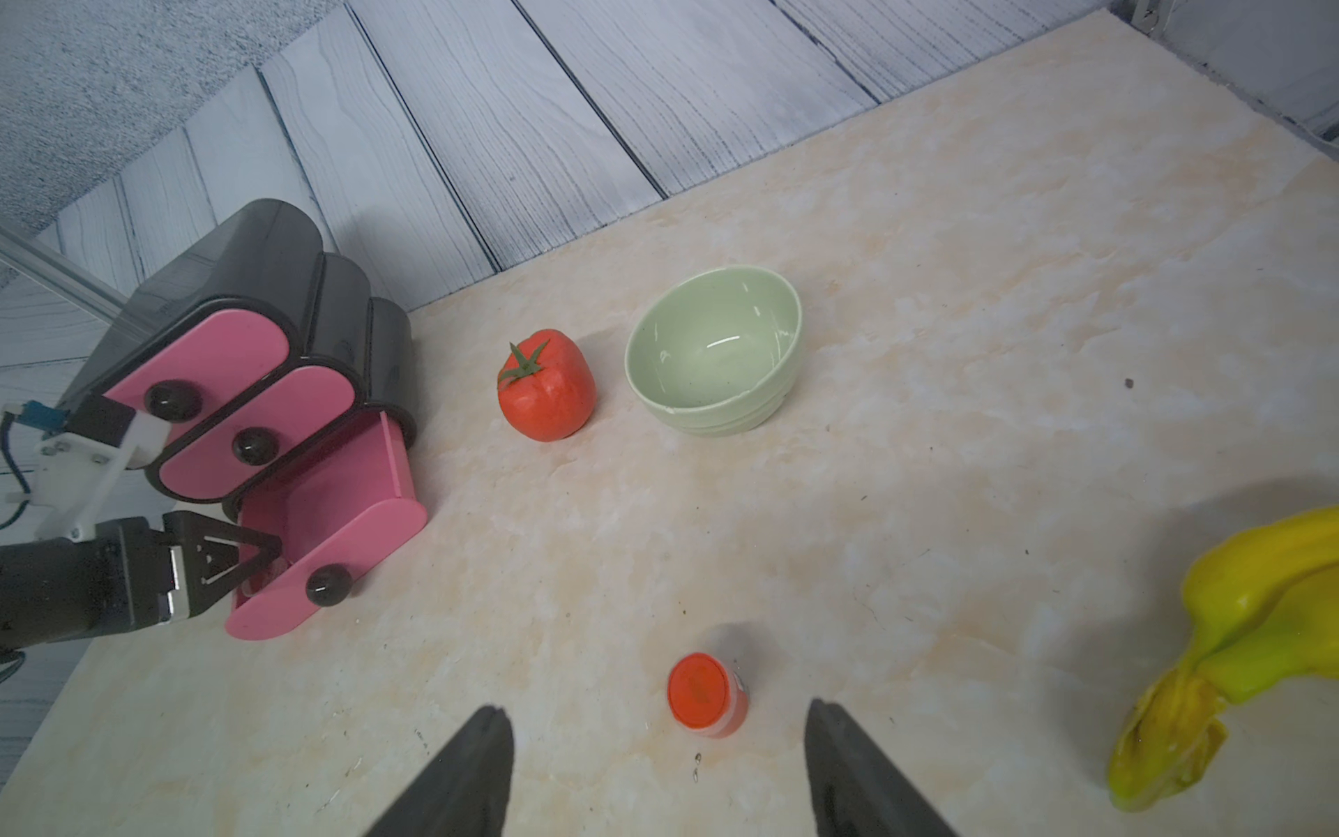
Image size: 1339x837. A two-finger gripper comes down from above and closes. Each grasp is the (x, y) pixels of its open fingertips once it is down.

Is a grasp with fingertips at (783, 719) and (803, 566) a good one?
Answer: No

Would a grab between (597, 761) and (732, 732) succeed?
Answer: No

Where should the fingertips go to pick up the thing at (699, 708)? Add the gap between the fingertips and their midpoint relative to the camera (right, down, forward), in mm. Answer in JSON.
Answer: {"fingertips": [[696, 760], [729, 642]], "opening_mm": 52, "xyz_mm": [27, 118, 234]}

